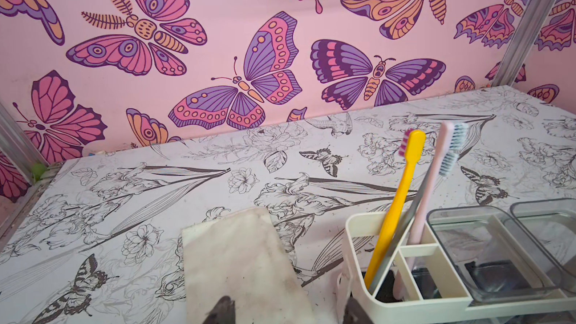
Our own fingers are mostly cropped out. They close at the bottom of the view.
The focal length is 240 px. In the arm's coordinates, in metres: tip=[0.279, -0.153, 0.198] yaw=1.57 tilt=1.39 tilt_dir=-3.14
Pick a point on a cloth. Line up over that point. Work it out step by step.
Cloth: pixel (238, 260)
Spot straight below the gripper: below the image
Offset right in the image: about -0.070 m
Offset up in the image: about 0.141 m
Image right, in the arm's axes = (cos(yaw), sin(yaw)) = (cos(1.57), sin(1.57)) = (0.001, 1.000)
Image up, in the arm's axes = (-sin(yaw), cos(yaw)) = (-1.000, 0.001)
Move = offset right * image right + offset up * image up = -0.070 * (0.001, 1.000) + 0.141 * (-1.000, 0.001) = (-0.141, -0.070) m
Goal = tip + move = (0.279, -0.153) + (-0.141, -0.070) = (0.138, -0.223) m
Length of the move = sqrt((-0.141)^2 + (-0.070)^2) = 0.157 m
Lined up already (within 0.02 m)? 0.157 >= 0.02, so no
